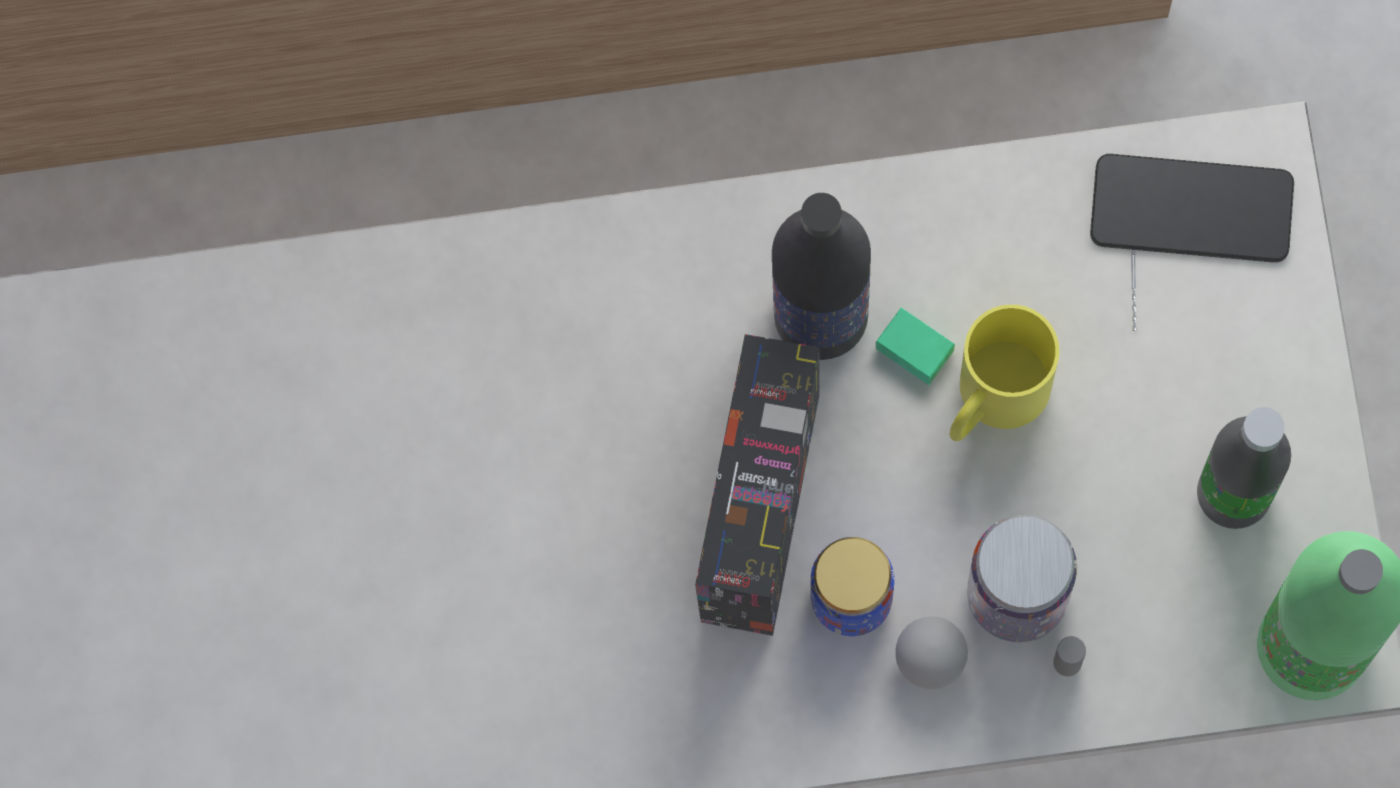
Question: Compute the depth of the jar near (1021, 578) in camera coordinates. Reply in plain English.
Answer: Close to 10.6 feet.

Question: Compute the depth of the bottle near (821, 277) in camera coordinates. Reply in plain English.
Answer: Close to 10.5 feet.

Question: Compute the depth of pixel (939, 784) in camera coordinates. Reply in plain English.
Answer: Close to 13.7 feet.

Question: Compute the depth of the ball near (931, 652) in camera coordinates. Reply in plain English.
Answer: Close to 10.8 feet.

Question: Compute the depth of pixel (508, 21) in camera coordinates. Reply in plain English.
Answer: Close to 13.4 feet.

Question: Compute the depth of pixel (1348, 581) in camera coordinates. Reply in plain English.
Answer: Close to 10.0 feet.

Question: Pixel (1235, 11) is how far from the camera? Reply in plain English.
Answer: Estimated at 14.3 feet.

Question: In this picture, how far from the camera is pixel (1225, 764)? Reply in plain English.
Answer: I'd estimate 13.7 feet.

